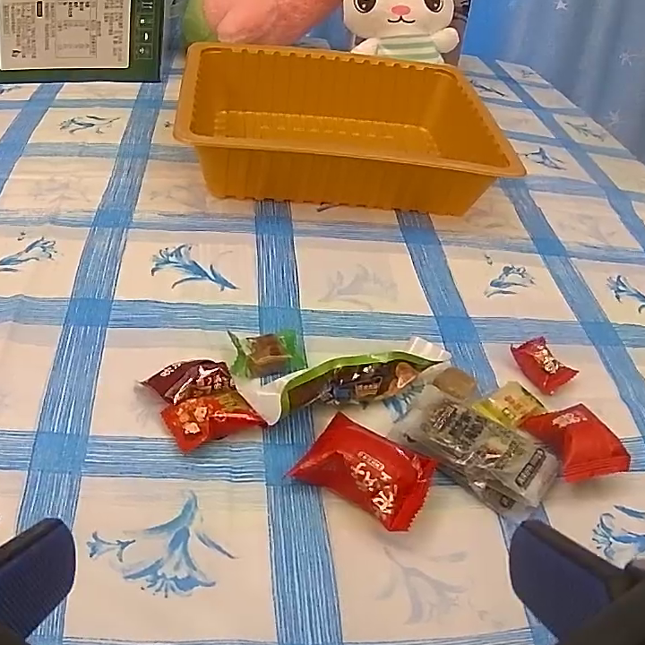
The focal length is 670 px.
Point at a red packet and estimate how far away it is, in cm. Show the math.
Position in the image: (353, 461)
Edges: (315, 441), (423, 502)
Size in pixels = √((423 − 315)² + (502 − 441)²) = 124 px
Physical size ≈ 6.0 cm
Distance from the camera = focal length × physical size ÷ size in pixels = 670 × 6.0 ÷ 124 = 32.4 cm
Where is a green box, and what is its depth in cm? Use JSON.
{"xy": [69, 12], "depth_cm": 62.7}
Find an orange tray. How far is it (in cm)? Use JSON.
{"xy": [318, 125], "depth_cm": 63.2}
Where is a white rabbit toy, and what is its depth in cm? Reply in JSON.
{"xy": [398, 12], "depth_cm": 64.9}
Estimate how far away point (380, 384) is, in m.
0.37
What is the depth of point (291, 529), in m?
0.31
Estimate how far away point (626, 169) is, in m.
0.68
